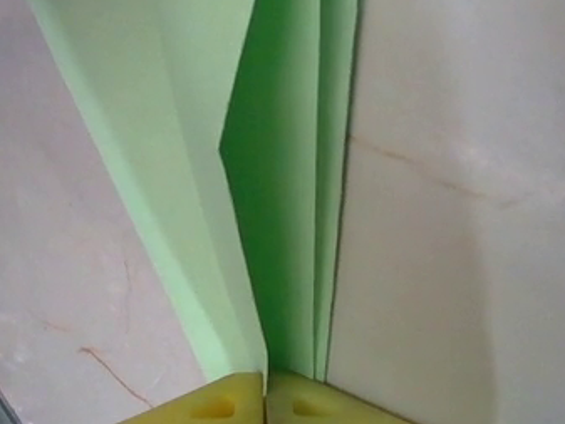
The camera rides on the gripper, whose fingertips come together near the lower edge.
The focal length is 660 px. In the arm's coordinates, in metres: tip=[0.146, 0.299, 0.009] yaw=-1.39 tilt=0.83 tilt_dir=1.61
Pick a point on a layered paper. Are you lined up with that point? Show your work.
Layered paper: pixel (287, 106)
Going straight down, the gripper lands at: (276, 402)
Error right in the picture ≈ 0.002 m
Error up in the picture ≈ 0.044 m
Picture right, in the arm's axes = (cos(yaw), sin(yaw)) = (cos(-1.39), sin(-1.39)) = (0.180, -0.984)
Picture up, in the arm's axes = (-sin(yaw), cos(yaw)) = (0.984, 0.180)
Move = error right · picture right + error up · picture up = 0.002 · (0.180, -0.984) + 0.044 · (0.984, 0.180) = (0.044, 0.006) m
Target = tip + move = (0.146, 0.299) + (0.044, 0.006) = (0.190, 0.305) m
Distance to move = √(0.044² + 0.006²) = 0.044 m
Lined up (within 0.02 m)? 0.044 ≥ 0.02, so no
